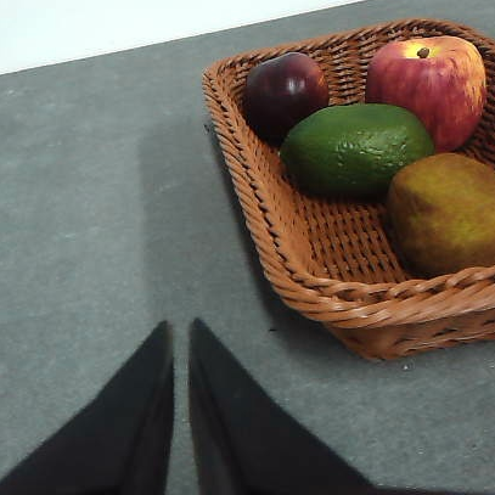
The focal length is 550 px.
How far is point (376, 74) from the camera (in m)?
0.348
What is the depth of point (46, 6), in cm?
67.1
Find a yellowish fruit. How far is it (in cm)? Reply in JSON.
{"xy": [459, 214], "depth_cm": 24.6}
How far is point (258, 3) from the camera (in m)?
0.697
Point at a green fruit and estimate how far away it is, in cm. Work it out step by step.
Pixel: (355, 148)
Edges: (280, 150), (434, 150)
Size in the image = 434 - 280 = 154 px
Actual size ≈ 8.7 cm
Distance from the camera = focal length × actual size / size in the image = 550 × 8.7 / 154 = 31.1 cm
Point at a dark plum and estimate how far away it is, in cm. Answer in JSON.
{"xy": [282, 93], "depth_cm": 38.0}
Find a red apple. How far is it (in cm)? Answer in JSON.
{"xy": [428, 82], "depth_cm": 32.6}
